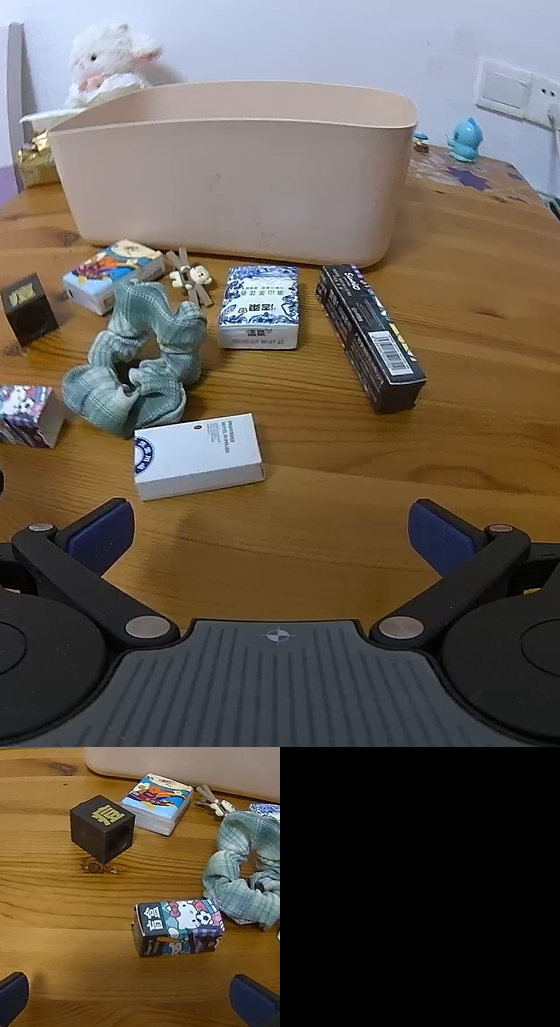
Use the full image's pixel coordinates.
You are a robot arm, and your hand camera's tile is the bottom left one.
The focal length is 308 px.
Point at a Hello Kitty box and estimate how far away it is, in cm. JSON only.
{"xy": [178, 927], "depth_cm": 17.4}
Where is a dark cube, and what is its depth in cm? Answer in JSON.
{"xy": [102, 832], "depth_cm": 20.9}
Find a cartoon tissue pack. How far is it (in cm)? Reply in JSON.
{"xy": [157, 803], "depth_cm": 25.0}
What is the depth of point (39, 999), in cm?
16.3
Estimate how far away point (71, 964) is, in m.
0.180
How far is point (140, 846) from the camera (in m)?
0.248
